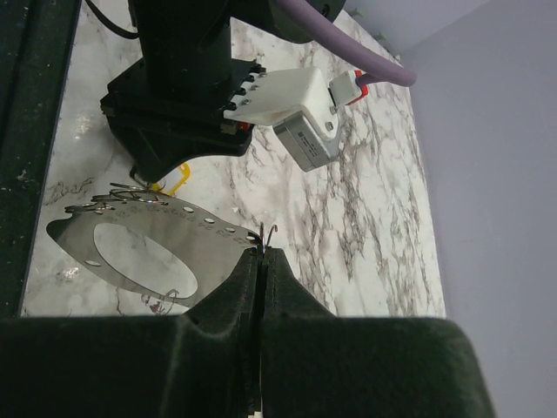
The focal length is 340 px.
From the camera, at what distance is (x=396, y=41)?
2.806 ft

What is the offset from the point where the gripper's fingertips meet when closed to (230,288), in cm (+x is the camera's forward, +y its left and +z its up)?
(-5.4, 0.8, -0.2)

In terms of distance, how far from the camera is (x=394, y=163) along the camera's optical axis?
68.1cm

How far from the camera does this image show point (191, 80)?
20.7cm

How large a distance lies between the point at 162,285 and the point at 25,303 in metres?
0.097

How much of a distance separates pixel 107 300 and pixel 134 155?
11.5 cm

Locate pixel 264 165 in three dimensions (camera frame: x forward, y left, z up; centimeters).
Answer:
(42.0, 2.1, 5.7)

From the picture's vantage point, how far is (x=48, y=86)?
0.273 meters

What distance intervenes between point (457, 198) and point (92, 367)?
804 mm

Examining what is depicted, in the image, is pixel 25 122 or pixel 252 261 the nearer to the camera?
pixel 252 261

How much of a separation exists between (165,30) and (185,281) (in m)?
0.208

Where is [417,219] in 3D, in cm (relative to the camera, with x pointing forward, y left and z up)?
(69.4, -27.8, -1.7)

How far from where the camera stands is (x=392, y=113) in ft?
2.418

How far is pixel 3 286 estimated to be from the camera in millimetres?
224

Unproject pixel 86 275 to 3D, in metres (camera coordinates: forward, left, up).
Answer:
(0.257, 0.148, -0.049)

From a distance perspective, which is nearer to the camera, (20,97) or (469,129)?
(20,97)

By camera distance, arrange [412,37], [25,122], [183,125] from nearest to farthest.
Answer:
[183,125]
[25,122]
[412,37]

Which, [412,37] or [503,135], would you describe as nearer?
[503,135]

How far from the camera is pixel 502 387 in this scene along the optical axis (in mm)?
607

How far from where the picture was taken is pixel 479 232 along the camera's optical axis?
682mm

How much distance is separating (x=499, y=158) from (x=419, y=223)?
20.6 cm

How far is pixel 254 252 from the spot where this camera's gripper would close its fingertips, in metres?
0.018

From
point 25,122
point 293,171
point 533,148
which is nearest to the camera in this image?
point 25,122

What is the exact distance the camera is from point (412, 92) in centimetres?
85.4

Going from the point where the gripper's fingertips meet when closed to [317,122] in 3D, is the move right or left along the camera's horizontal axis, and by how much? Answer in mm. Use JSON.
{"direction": "right", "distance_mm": 27}

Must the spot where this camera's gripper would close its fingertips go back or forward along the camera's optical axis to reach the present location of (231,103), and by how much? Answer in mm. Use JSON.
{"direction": "forward", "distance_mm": 63}

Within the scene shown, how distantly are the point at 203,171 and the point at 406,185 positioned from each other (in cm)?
48.2
